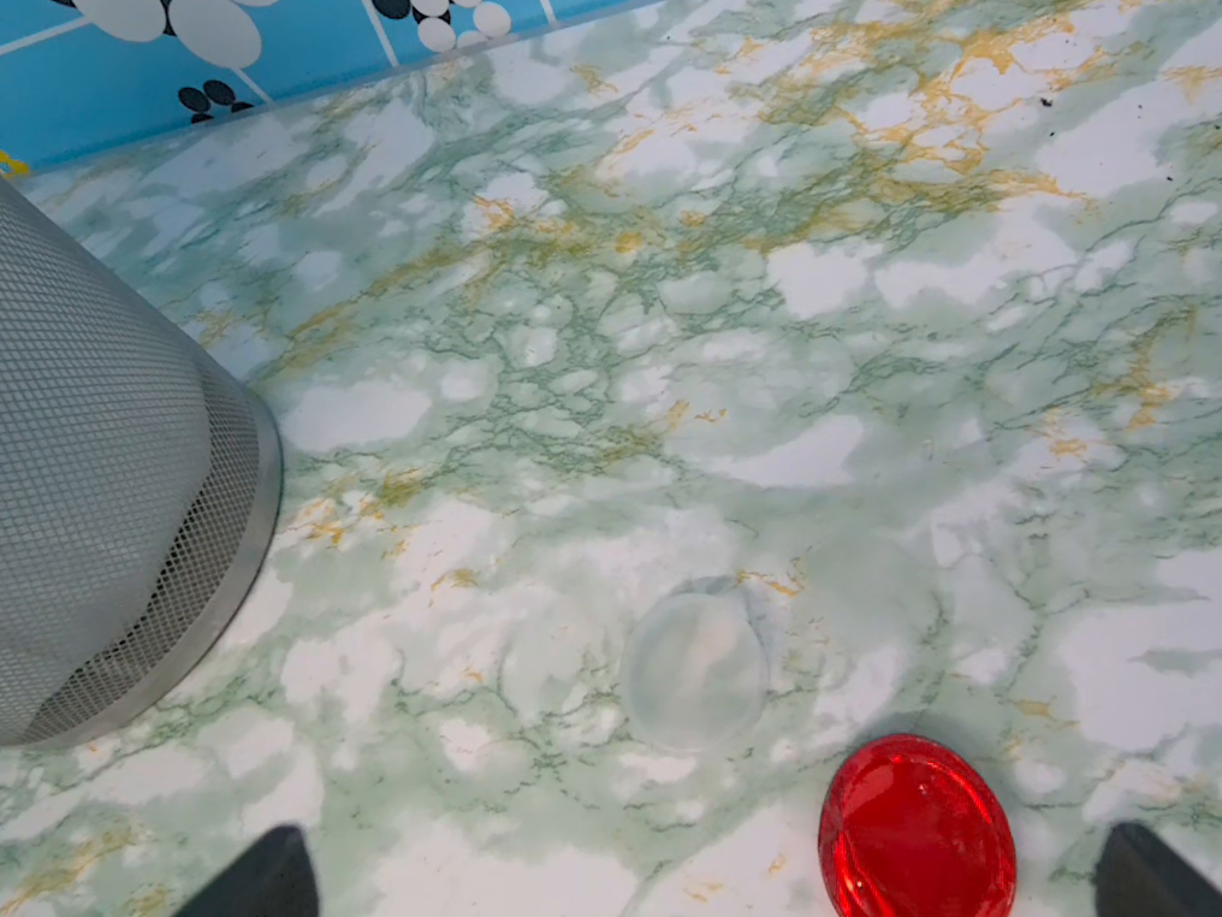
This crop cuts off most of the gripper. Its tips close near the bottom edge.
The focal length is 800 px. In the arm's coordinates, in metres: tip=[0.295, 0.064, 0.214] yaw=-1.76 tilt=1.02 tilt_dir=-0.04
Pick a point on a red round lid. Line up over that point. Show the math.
Red round lid: at (915, 845)
Going straight down, the gripper lands at: (827, 914)
Gap right in the picture ≈ 0.031 m
Gap up in the picture ≈ 0.018 m
Picture right, in the arm's axes = (cos(yaw), sin(yaw)) = (cos(-1.76), sin(-1.76)) = (-0.188, -0.982)
Picture up, in the arm's axes = (-sin(yaw), cos(yaw)) = (0.982, -0.188)
Move = gap right × picture right + gap up × picture up = 0.031 × (-0.188, -0.982) + 0.018 × (0.982, -0.188) = (0.012, -0.034) m
Goal = tip + move = (0.295, 0.064) + (0.012, -0.034) = (0.307, 0.030) m
Length of the move = √(0.012² + (-0.034)²) = 0.036 m
Lined up before the move (within 0.02 m)? 0.036 ≥ 0.02, so no
